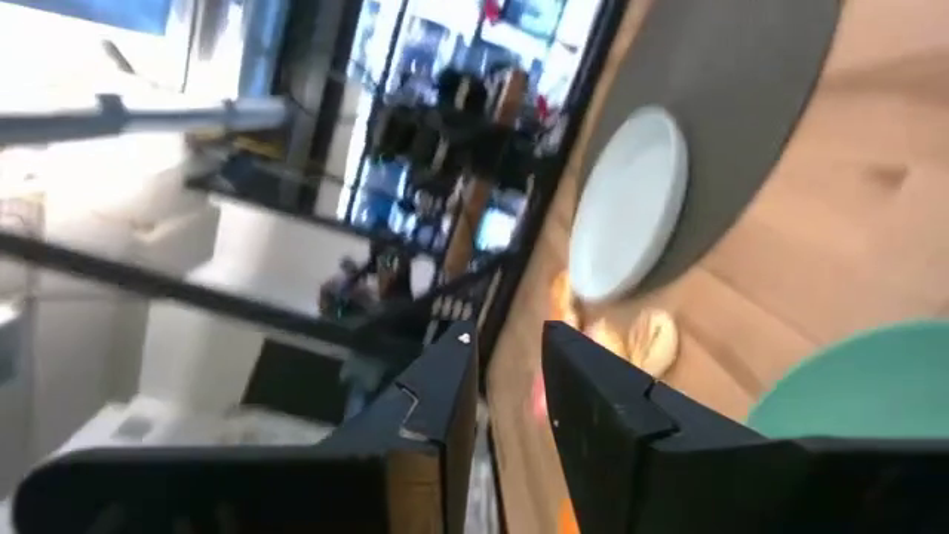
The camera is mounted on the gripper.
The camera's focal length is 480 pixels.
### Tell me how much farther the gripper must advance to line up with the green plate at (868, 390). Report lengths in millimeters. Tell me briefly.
Approximately 70 millimetres.

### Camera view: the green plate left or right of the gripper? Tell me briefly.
From what I can see, right.

